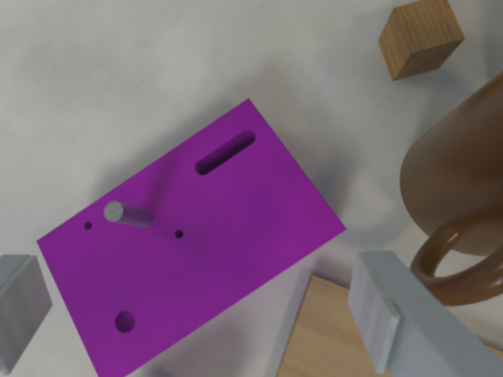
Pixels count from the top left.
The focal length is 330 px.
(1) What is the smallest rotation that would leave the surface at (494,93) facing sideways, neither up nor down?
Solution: 0°
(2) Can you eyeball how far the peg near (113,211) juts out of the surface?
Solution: 3 centimeters
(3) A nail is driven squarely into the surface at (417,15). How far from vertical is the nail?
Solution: 0°
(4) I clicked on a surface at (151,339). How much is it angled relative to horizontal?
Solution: 0°
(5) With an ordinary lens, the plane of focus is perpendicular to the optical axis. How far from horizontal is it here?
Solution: 11°
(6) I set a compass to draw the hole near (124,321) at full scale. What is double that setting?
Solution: 1 centimeter
